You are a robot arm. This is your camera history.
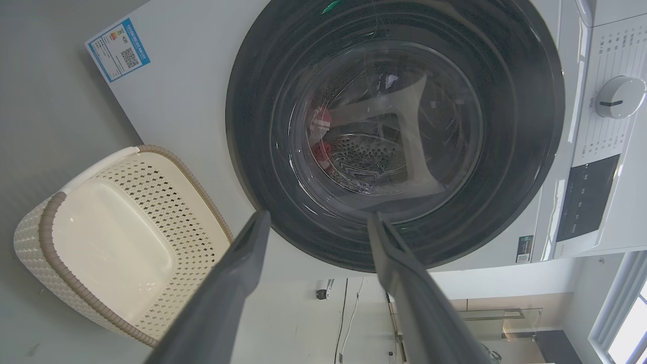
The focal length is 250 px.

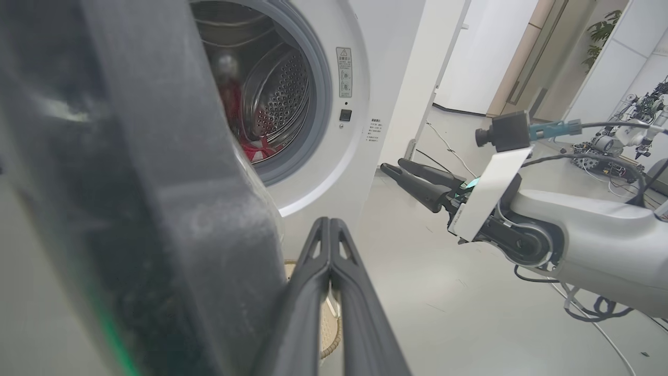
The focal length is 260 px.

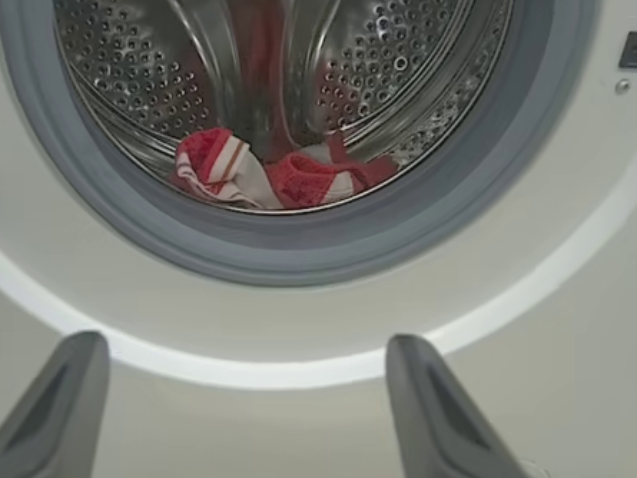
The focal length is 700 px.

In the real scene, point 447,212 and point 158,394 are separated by 22.3 centimetres, point to point.
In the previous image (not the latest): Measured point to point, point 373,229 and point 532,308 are 54.4 centimetres apart.
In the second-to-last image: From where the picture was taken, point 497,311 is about 73.5 centimetres away.
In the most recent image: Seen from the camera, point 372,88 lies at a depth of 71.6 centimetres.
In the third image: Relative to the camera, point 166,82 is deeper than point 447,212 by 28.7 centimetres.
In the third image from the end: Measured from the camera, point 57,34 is 33.9 centimetres away.
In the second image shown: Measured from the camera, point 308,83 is 43.4 centimetres away.
